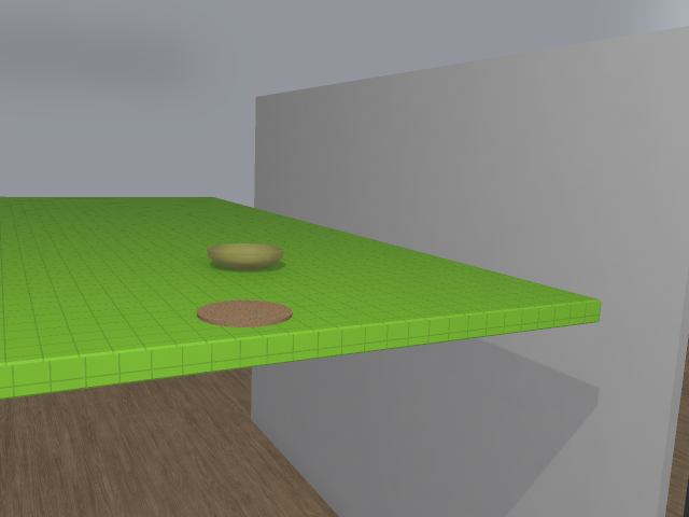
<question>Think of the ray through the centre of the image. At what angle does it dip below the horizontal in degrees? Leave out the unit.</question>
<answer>9</answer>
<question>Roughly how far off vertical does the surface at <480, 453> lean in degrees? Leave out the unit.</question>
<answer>0</answer>
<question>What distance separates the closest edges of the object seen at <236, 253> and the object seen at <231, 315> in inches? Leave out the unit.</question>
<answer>6.7</answer>
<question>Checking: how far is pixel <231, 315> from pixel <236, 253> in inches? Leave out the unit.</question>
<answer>13.2</answer>
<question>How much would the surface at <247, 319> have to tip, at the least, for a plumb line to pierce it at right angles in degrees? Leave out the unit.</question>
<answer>2</answer>
